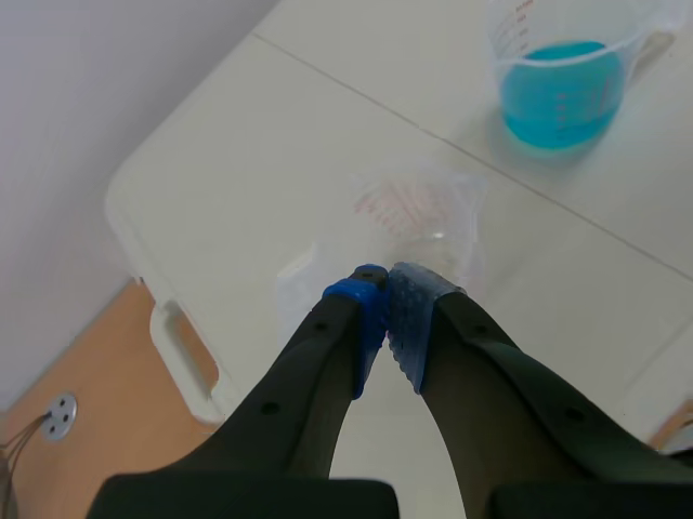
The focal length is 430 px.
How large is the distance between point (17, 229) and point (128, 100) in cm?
24.1

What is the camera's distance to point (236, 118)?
45.3 cm

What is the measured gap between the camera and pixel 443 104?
349 mm

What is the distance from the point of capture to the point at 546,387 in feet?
0.24

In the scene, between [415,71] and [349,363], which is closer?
[349,363]

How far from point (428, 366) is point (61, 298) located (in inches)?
30.07

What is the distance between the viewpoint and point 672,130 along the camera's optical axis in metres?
0.27

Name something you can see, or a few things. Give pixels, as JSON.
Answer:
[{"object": "empty beaker", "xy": [420, 222]}, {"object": "blue beaker", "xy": [561, 87]}]

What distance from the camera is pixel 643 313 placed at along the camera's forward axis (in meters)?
0.24

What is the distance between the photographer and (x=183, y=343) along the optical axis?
1.204ft

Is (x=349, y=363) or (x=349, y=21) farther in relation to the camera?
(x=349, y=21)

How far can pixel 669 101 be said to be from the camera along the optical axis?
277 millimetres

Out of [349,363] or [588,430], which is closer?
[588,430]

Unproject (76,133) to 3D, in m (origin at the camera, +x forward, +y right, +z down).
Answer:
(0.574, -0.373, -0.184)

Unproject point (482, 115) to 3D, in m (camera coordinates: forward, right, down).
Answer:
(0.330, 0.103, -0.120)

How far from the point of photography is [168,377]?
646 millimetres

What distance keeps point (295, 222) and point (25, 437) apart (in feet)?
2.24

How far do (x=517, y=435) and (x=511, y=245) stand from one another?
22.8 centimetres
